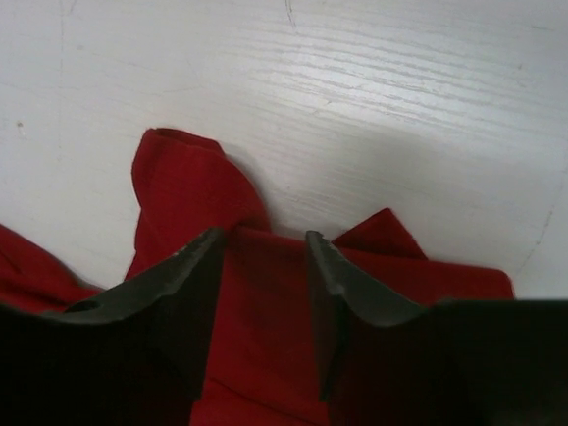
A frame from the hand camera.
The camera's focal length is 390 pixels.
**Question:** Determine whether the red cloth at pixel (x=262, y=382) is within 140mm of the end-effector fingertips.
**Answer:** yes

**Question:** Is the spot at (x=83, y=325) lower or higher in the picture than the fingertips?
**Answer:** lower

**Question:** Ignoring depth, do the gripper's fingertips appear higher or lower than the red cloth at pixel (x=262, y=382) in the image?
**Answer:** higher

